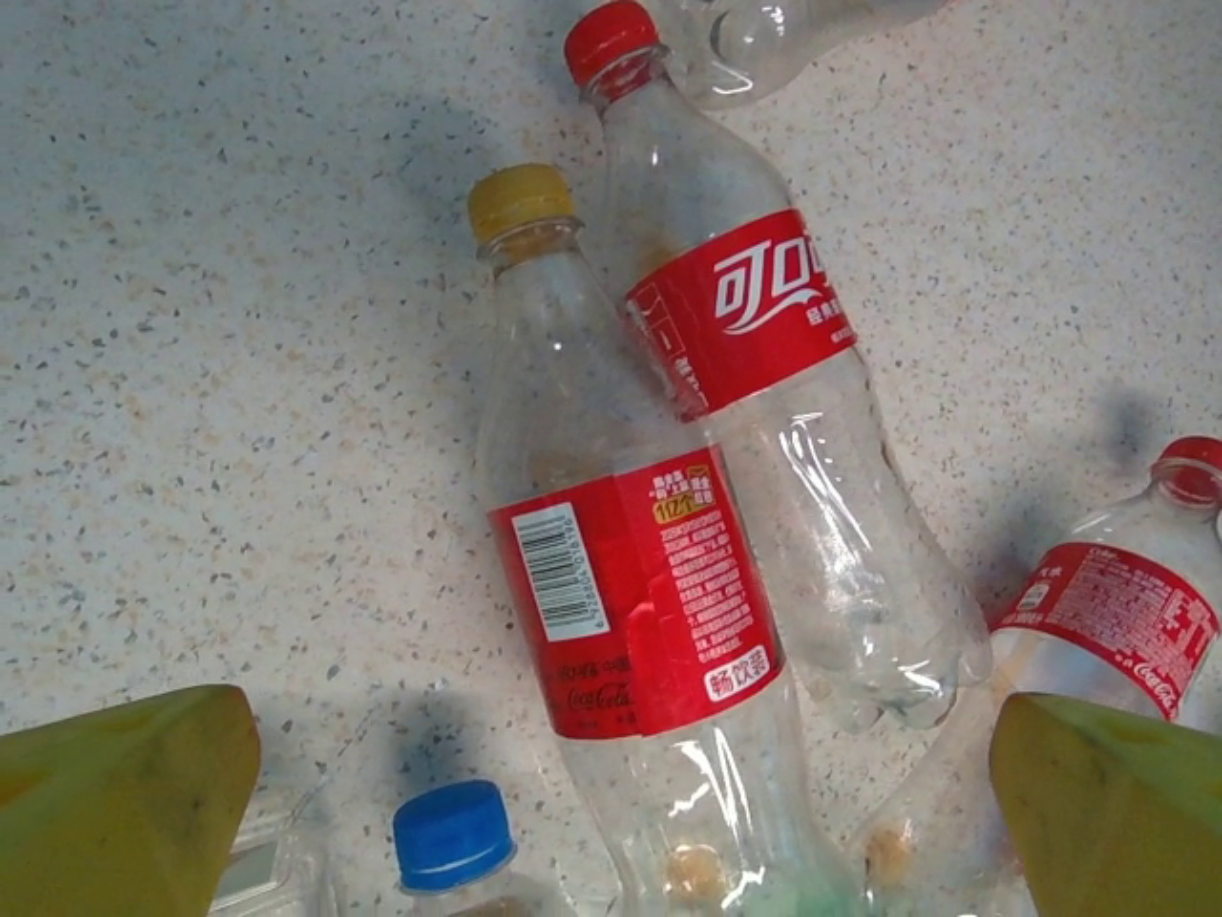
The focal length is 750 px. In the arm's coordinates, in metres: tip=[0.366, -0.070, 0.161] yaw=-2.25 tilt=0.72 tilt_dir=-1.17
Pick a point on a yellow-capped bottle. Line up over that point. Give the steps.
Yellow-capped bottle: at (631, 614)
Going straight down, the gripper lands at: (441, 635)
Error right in the image ~ 0.036 m
Error up in the image ~ 0.010 m
Image right, in the arm's axes = (cos(yaw), sin(yaw)) = (cos(-2.25), sin(-2.25)) = (-0.628, -0.778)
Image up, in the arm's axes = (-sin(yaw), cos(yaw)) = (0.778, -0.628)
Move = error right * image right + error up * image up = 0.036 * (-0.628, -0.778) + 0.010 * (0.778, -0.628) = (-0.015, -0.034) m
Target = tip + move = (0.366, -0.070) + (-0.015, -0.034) = (0.351, -0.104) m
Length of the move = sqrt((-0.015)**2 + (-0.034)**2) = 0.037 m
Lined up before moving (within 0.02 m)? 0.037 >= 0.02, so no
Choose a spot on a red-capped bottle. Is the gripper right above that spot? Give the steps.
Red-capped bottle: at (764, 363)
Going straight down, the gripper lands at: (441, 635)
Error right in the image ~ 0.081 m
Error up in the image ~ 0.080 m
Image right, in the arm's axes = (cos(yaw), sin(yaw)) = (cos(-2.25), sin(-2.25)) = (-0.628, -0.778)
Image up, in the arm's axes = (-sin(yaw), cos(yaw)) = (0.778, -0.628)
Move = error right * image right + error up * image up = 0.081 * (-0.628, -0.778) + 0.080 * (0.778, -0.628) = (0.011, -0.113) m
Target = tip + move = (0.366, -0.070) + (0.011, -0.113) = (0.377, -0.183) m
Length of the move = sqrt(0.011**2 + (-0.113)**2) = 0.114 m
Lined up (within 0.02 m)? 0.114 >= 0.02, so no
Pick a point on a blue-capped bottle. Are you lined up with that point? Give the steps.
Blue-capped bottle: at (455, 837)
Going straight down, the gripper lands at: (441, 635)
Error right in the image ~ 0.000 m
Error up in the image ~ -0.049 m
Image right, in the arm's axes = (cos(yaw), sin(yaw)) = (cos(-2.25), sin(-2.25)) = (-0.628, -0.778)
Image up, in the arm's axes = (-sin(yaw), cos(yaw)) = (0.778, -0.628)
Move = error right * image right + error up * image up = 0.000 * (-0.628, -0.778) + (-0.049) * (0.778, -0.628) = (-0.038, 0.031) m
Target = tip + move = (0.366, -0.070) + (-0.038, 0.031) = (0.328, -0.039) m
Length of the move = sqrt((-0.038)**2 + 0.031**2) = 0.049 m
Lined up (within 0.02 m)? 0.049 >= 0.02, so no
